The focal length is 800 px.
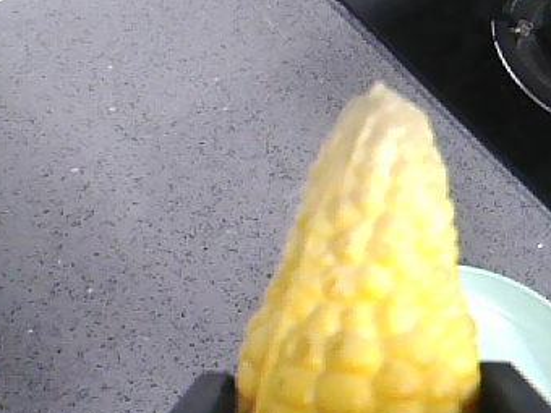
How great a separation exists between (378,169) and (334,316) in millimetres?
20

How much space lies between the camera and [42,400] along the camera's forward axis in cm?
42.7

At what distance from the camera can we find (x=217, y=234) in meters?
0.491

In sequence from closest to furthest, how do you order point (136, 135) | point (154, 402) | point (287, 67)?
point (154, 402) → point (136, 135) → point (287, 67)

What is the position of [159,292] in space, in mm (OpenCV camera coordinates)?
(-66, 49, 466)

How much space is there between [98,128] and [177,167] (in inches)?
2.20

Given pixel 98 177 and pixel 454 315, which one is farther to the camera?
pixel 98 177

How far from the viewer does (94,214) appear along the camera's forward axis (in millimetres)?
487

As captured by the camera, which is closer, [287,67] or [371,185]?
[371,185]

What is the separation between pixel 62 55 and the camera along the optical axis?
1.784ft

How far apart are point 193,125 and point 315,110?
0.273ft

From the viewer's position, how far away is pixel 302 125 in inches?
21.32

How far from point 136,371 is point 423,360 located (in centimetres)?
36.1

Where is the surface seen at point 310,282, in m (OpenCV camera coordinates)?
(0.005, 0.010, 0.103)

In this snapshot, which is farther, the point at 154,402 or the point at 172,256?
the point at 172,256

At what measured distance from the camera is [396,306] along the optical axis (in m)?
0.100

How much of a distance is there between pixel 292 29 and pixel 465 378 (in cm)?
50.5

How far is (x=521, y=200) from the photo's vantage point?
53.3 centimetres

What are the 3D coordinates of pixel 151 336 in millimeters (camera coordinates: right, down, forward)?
(-68, 72, 452)

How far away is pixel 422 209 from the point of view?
0.104 metres

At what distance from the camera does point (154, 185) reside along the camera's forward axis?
1.647 ft

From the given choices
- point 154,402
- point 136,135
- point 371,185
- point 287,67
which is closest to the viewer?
point 371,185

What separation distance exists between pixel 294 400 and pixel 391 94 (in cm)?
4.4
